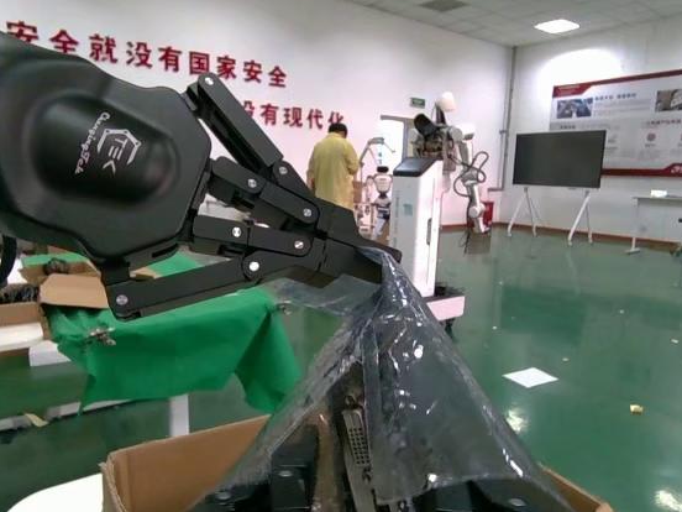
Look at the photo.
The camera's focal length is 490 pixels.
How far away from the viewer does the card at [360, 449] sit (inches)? 5.6
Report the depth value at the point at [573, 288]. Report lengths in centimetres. 453.4
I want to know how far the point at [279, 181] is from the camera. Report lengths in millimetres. 210
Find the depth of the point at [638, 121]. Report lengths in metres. 6.425
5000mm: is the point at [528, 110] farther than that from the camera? Yes.
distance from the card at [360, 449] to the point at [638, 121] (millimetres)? 7642
